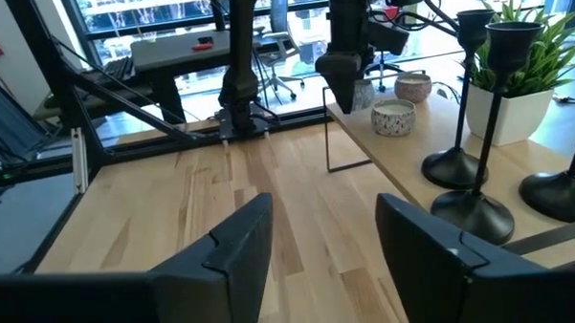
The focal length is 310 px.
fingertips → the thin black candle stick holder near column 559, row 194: 0.29 metres
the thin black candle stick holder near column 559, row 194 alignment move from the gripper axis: right by 0.23 metres, down by 0.08 metres
